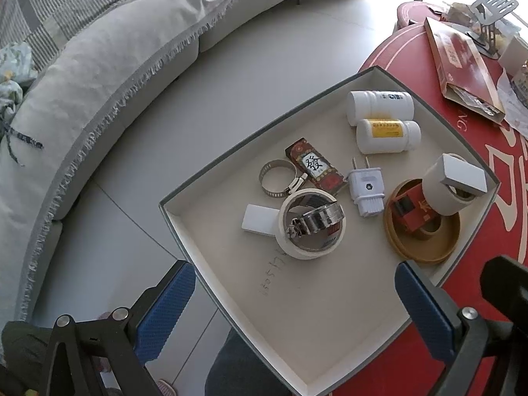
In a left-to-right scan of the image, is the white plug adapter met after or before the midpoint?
after
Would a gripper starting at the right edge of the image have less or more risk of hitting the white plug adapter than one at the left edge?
more
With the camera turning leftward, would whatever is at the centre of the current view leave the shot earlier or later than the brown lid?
later
